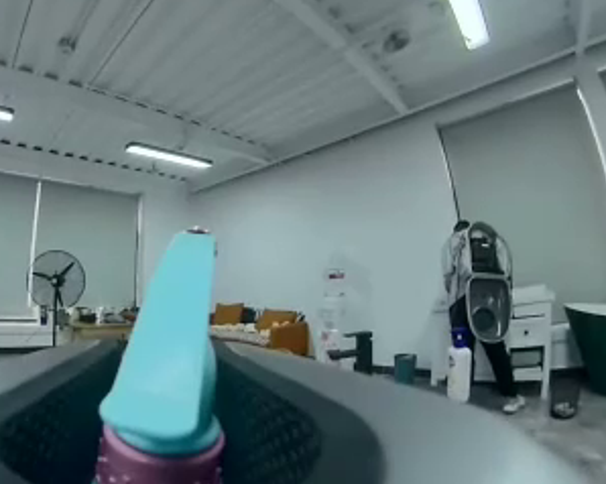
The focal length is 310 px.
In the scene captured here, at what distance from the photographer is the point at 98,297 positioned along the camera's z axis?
3.818 metres

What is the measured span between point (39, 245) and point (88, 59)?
2848 millimetres

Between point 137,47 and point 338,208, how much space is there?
280.8 cm

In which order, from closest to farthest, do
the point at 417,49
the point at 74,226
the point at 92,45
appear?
the point at 92,45 → the point at 417,49 → the point at 74,226

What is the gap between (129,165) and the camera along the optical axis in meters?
4.101

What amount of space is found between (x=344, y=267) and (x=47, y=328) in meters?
3.778

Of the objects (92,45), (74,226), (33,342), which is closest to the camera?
(92,45)

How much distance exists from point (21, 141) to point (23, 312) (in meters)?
2.370

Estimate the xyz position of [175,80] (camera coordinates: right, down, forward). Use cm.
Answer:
(-102.2, -142.6, 229.0)

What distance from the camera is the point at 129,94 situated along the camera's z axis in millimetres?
2315

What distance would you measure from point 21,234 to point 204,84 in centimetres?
319.1

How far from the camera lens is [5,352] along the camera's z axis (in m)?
2.499

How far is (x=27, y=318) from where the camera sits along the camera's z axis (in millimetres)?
2901

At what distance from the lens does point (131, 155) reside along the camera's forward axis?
12.256 ft

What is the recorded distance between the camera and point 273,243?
4340 millimetres

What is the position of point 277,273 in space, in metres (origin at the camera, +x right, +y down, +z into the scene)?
(-0.329, 0.427, 4.270)

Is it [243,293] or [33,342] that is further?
[243,293]

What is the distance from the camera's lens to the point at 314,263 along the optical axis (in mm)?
4000

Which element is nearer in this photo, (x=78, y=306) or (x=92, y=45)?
(x=92, y=45)

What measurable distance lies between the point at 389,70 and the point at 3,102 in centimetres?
385.2

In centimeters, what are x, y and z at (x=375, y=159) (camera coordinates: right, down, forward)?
(84.7, -90.4, 361.6)

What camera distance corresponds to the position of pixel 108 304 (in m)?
3.946
